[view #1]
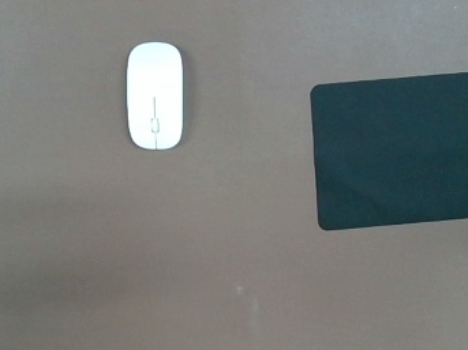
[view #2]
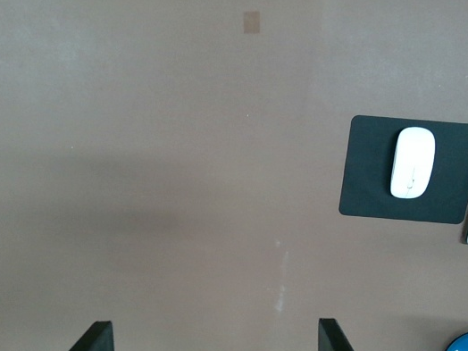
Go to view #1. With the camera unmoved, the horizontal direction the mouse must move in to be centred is right.
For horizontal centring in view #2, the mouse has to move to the left.
